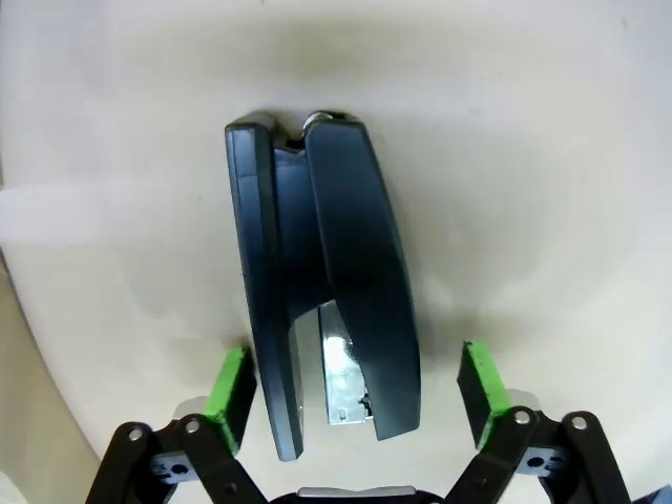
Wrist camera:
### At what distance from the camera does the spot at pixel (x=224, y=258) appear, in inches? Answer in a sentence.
That's 4.9 inches.

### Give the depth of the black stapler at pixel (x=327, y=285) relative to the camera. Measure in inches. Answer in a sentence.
The black stapler at pixel (x=327, y=285) sits about 4.0 inches away.

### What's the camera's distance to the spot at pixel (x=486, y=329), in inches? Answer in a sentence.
The spot at pixel (x=486, y=329) sits about 5.6 inches away.

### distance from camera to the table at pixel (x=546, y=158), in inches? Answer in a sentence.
I'd say 4.5 inches.

